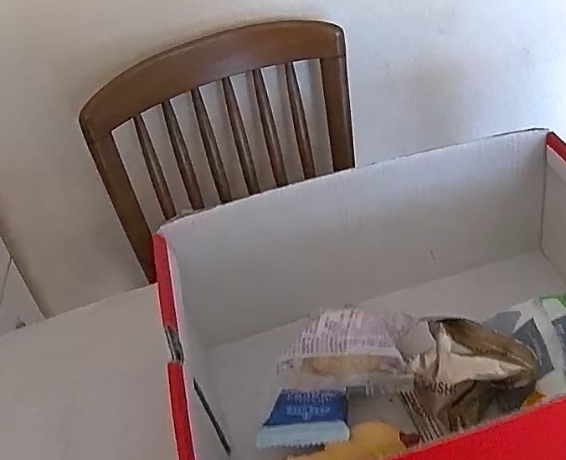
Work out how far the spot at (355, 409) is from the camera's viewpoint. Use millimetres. Approx. 376 millimeters.
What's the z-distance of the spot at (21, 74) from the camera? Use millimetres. Approx. 1009 millimeters.
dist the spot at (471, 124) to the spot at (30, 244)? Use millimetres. Approx. 923 millimeters.
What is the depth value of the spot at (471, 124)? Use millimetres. Approx. 1253 millimeters.
